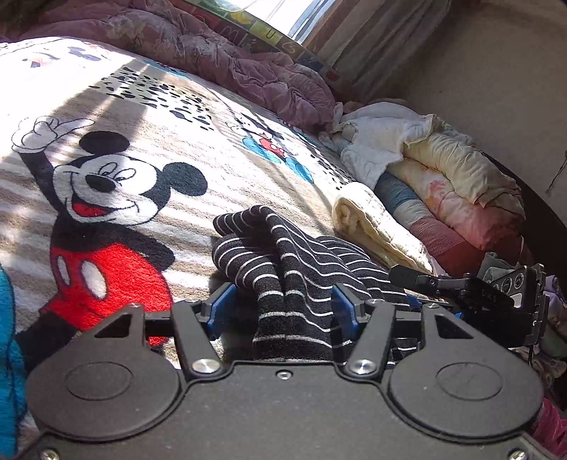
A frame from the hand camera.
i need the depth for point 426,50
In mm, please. 1454
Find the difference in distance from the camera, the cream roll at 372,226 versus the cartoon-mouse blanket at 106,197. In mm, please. 240
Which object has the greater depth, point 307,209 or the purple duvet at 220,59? purple duvet at 220,59
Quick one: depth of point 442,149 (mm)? 757
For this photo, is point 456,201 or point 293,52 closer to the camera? point 456,201
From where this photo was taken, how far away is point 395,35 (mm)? 1318
